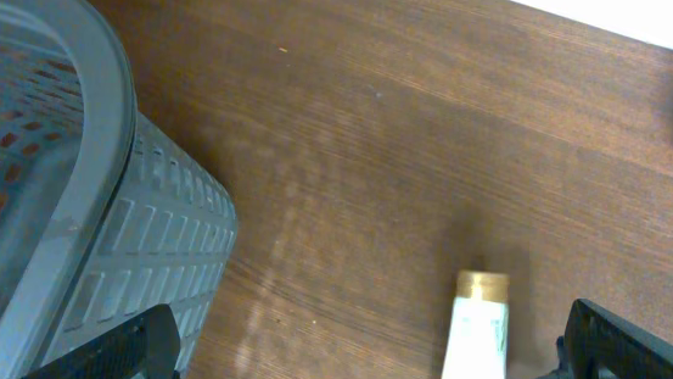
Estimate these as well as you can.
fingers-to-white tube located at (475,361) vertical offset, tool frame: 9.0in down
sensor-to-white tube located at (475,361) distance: 14.1in
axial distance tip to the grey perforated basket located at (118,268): 3.6in
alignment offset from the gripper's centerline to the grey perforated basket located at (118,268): 5.1in left, then 2.1in down
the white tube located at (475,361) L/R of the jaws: right
